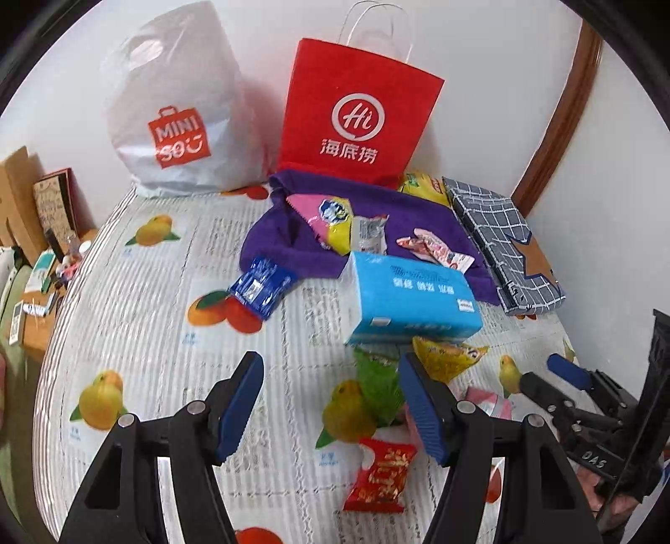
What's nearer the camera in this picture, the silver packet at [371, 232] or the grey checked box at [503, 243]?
The silver packet
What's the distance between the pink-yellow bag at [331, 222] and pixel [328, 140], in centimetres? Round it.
17 centimetres
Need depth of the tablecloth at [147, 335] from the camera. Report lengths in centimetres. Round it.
21 centimetres
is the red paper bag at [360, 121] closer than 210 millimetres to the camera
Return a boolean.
False
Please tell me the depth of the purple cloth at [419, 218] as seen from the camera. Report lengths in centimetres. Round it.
46 centimetres
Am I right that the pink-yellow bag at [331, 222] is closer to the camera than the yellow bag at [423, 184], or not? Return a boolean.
True
